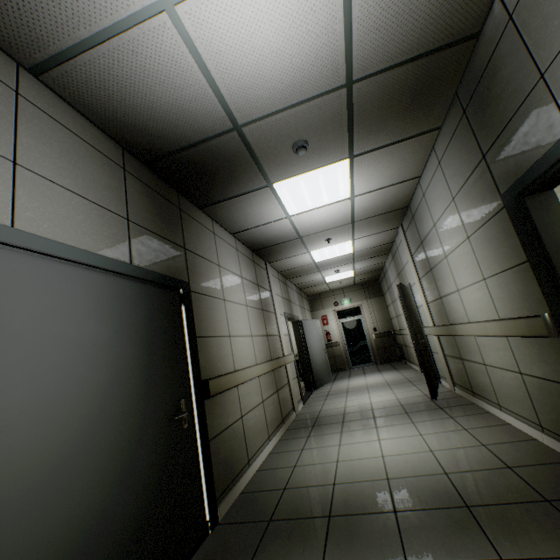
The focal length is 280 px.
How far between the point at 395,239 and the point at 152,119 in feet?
18.9

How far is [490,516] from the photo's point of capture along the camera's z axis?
1.86 m

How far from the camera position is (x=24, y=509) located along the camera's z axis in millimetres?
1211

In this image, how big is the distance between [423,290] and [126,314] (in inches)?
203

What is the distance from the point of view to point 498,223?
2506 millimetres

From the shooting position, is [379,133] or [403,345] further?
[403,345]

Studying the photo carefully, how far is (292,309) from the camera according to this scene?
8.12m

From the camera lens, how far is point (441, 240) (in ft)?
12.8

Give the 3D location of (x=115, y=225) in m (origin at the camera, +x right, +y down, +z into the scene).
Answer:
(-1.27, -0.42, 2.16)

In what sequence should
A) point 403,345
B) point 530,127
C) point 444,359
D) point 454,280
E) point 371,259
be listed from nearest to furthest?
point 530,127, point 454,280, point 444,359, point 371,259, point 403,345

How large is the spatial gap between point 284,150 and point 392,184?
1.98 m

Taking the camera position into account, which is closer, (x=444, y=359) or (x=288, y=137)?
(x=288, y=137)

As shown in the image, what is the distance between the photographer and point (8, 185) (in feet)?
4.87

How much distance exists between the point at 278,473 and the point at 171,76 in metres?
3.87

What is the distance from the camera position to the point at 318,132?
2.76 m

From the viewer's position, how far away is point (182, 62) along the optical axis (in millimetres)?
1880

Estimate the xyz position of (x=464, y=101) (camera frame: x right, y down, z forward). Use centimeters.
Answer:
(167, -162, 254)

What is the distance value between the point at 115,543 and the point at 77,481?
0.45m

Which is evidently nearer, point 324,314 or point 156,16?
point 156,16

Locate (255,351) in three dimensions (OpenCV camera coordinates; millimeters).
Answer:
(-379, 1123, 4410)

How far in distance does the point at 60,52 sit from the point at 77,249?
119cm

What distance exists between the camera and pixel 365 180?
150 inches

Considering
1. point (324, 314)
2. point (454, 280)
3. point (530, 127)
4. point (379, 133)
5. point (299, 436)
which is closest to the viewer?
point (530, 127)
